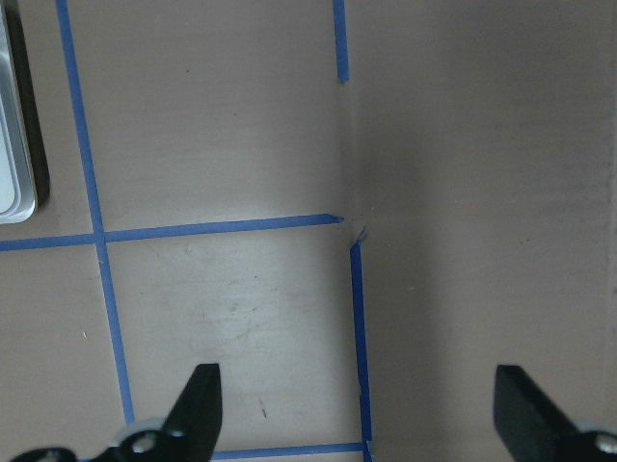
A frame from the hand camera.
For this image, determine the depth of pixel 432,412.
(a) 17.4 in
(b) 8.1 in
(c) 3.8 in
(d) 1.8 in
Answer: a
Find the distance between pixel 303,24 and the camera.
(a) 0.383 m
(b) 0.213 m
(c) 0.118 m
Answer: a
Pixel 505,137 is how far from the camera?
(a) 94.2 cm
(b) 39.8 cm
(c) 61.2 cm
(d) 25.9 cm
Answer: b
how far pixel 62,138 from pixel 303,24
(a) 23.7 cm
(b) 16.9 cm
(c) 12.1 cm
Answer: a
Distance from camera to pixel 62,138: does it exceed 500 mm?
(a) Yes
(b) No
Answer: b
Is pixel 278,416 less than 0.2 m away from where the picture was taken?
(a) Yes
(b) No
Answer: b
